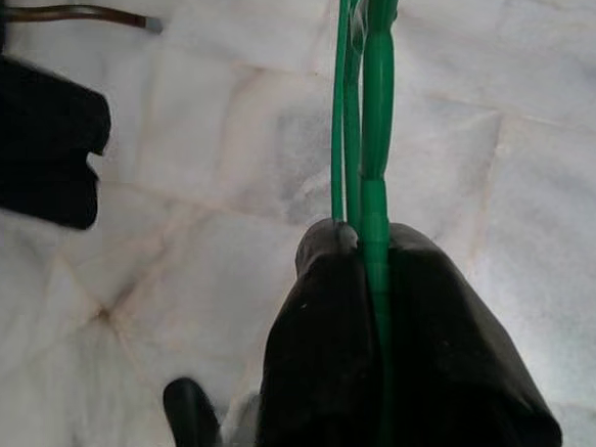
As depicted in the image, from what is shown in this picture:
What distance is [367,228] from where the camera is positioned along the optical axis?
0.07 metres

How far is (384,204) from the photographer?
81 mm

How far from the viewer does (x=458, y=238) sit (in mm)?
608

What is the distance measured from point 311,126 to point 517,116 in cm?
31.4

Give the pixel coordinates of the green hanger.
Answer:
(365, 106)

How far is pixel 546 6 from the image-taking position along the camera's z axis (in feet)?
2.12

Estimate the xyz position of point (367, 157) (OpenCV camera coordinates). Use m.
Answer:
(0.013, -0.012, 0.077)

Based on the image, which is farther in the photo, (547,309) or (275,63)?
(275,63)

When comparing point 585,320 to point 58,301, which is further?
point 58,301

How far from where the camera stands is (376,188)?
7.9cm

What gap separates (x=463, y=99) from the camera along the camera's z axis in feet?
2.09

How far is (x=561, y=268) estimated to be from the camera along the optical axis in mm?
589

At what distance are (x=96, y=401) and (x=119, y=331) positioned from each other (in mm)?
111

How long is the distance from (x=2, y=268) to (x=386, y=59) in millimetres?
821

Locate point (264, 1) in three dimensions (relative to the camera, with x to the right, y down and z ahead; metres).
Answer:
(-0.058, -0.384, 0.716)

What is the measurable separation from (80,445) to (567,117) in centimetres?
89.5

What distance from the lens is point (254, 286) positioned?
2.084 feet
